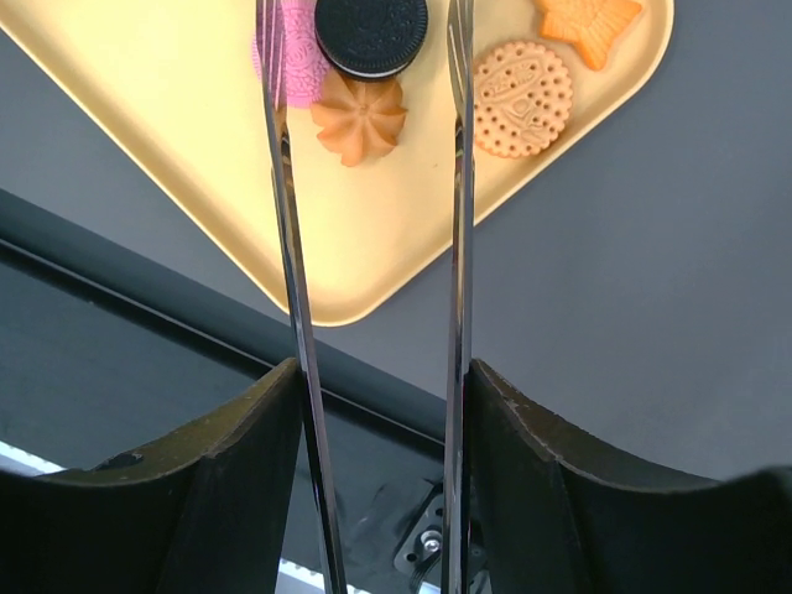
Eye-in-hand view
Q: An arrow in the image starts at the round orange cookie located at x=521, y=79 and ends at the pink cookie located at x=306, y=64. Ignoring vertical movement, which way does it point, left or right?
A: left
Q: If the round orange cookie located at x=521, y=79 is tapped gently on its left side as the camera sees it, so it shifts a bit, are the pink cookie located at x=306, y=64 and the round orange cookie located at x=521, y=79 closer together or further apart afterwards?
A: further apart
